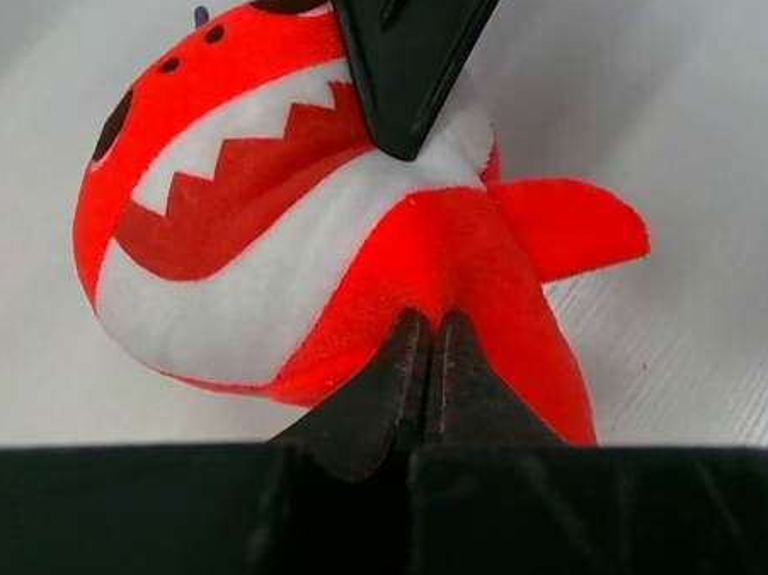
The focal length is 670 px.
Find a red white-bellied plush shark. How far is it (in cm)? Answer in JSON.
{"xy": [252, 244], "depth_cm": 16.3}
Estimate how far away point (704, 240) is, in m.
0.296
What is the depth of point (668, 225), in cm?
30.0
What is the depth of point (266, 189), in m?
0.165
